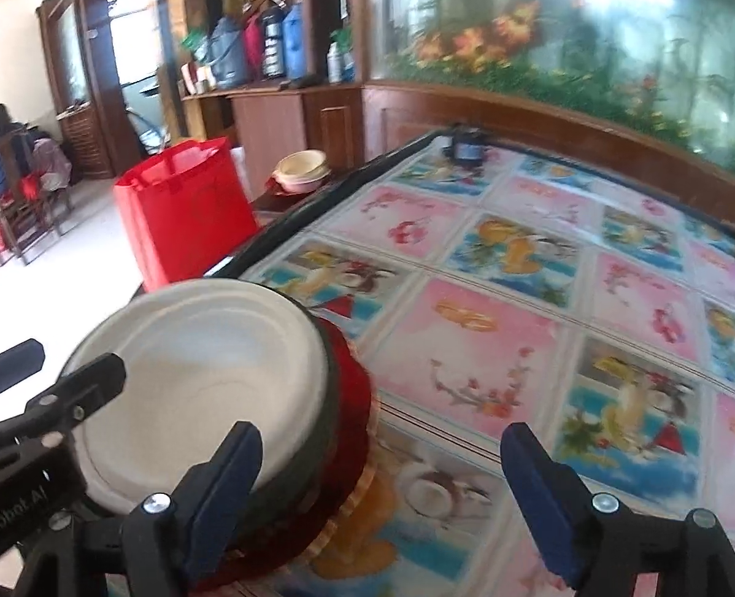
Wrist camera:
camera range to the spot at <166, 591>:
4.4 centimeters
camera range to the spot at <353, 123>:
140.7 centimeters
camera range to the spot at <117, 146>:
276.5 centimeters
